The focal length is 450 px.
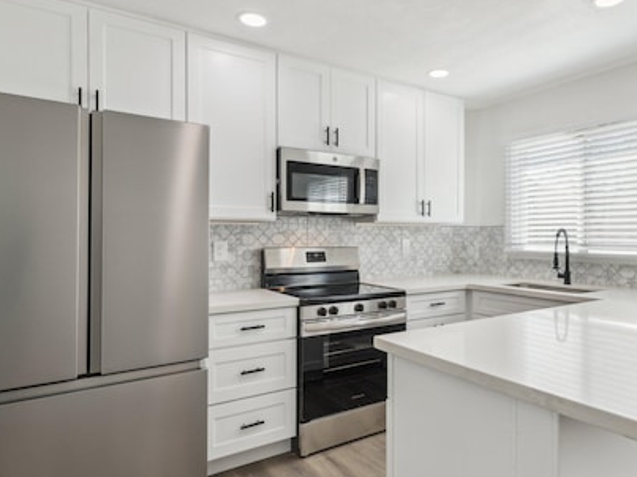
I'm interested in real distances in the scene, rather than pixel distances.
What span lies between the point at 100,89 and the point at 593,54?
2.79 m

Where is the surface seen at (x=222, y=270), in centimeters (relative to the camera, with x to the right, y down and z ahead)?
(-59, 21, 297)

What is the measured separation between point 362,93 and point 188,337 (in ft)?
6.59

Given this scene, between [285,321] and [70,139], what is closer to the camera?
[70,139]

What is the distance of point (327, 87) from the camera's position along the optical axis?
119 inches

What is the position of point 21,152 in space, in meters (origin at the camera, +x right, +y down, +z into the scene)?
(-1.04, -0.30, 1.80)

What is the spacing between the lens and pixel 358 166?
3.07 meters

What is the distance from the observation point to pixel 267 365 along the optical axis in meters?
2.48

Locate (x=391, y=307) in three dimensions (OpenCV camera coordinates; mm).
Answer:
(472, 438, 2800)

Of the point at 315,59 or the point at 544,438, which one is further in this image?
the point at 315,59

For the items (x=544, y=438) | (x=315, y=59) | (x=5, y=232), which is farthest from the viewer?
(x=315, y=59)

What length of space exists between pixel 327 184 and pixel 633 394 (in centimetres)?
230

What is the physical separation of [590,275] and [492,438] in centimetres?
243

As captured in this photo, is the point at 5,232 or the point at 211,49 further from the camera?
the point at 211,49

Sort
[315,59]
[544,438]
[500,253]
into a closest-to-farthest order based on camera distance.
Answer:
1. [544,438]
2. [315,59]
3. [500,253]

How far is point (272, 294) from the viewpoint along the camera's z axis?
2772mm

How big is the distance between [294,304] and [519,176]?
217 centimetres

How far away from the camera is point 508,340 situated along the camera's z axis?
1.36m

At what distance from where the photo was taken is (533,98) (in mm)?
3374

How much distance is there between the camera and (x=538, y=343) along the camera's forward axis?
130 cm

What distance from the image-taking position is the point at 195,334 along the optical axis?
2.09m

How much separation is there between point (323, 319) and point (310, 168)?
967 mm

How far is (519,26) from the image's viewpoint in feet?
7.73
